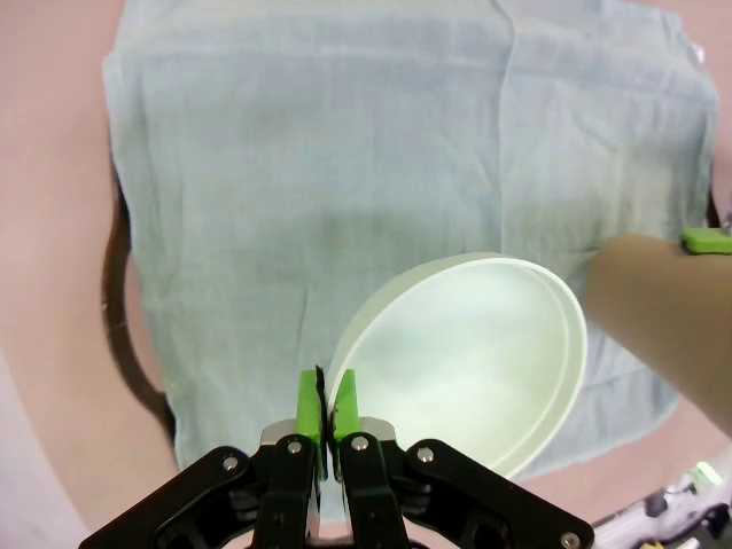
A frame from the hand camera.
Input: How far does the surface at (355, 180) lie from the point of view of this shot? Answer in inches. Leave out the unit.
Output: 8.1
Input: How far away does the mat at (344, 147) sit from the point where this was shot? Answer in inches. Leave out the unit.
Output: 7.8
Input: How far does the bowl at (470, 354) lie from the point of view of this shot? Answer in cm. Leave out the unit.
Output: 18.1
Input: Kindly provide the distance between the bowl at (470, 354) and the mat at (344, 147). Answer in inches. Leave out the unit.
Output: 4.5
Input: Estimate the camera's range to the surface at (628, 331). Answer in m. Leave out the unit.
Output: 0.196
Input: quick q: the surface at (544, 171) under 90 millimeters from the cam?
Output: Nope
